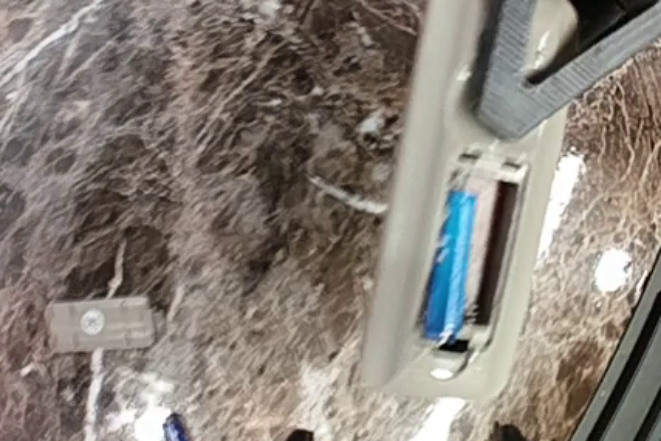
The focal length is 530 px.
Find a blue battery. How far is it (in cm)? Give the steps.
Location: (448, 279)
Endpoints: (441, 342), (458, 190)
Span in the image = √((458 - 441)² + (342 - 190)²) = 153 px
Real span ≈ 4.3 cm
Distance from the camera = focal length × real span / span in the image = 530 × 4.3 / 153 = 14.9 cm
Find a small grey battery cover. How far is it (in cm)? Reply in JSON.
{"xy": [101, 322], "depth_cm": 22.0}
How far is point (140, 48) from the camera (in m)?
0.246
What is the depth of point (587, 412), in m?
0.245
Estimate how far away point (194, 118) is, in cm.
24.4
